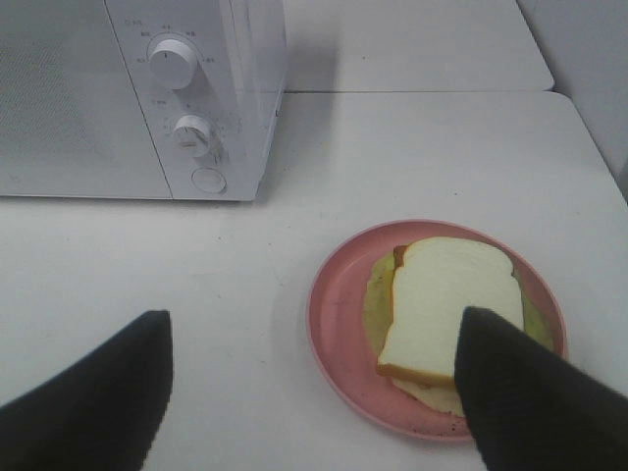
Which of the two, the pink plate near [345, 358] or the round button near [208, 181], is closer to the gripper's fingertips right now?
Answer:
the pink plate
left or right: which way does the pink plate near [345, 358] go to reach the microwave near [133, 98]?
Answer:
left
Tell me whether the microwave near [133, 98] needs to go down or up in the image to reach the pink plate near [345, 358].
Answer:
down
